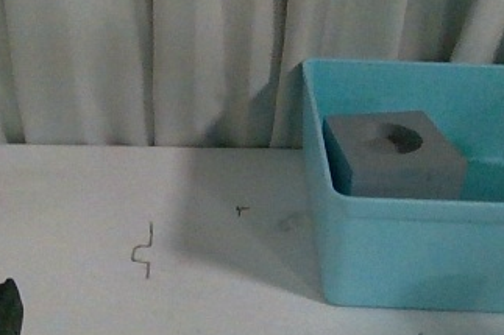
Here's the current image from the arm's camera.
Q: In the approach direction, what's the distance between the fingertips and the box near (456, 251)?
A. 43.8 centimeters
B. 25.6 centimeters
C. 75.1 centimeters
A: B. 25.6 centimeters
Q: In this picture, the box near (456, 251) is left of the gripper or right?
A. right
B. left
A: A. right
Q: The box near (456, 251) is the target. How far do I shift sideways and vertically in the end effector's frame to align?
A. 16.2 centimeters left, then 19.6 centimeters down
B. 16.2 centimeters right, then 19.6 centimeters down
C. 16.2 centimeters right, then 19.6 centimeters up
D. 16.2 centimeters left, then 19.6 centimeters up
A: B. 16.2 centimeters right, then 19.6 centimeters down
